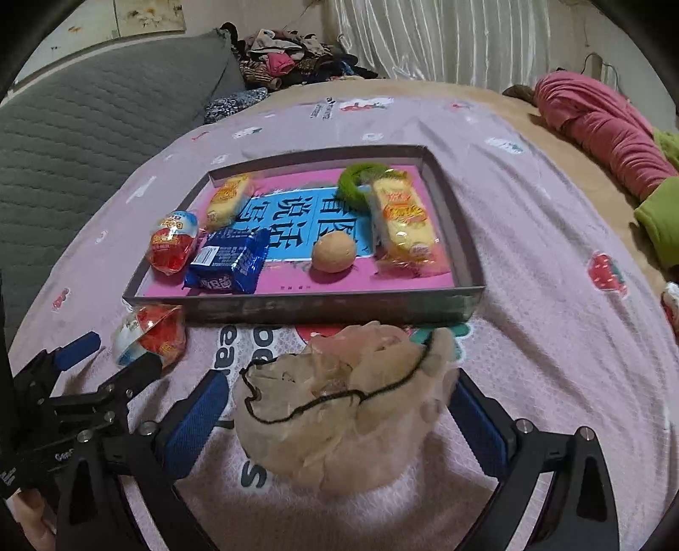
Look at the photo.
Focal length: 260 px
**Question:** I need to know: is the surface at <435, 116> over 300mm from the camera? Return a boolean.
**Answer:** true

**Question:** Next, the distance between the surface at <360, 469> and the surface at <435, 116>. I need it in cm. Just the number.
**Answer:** 58.4

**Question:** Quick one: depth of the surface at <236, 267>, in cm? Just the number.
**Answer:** 19.4

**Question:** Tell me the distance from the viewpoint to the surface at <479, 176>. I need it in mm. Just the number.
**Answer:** 266

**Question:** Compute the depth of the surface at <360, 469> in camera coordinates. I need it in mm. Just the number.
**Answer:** 78

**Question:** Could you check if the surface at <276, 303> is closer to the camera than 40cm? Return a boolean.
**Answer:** true

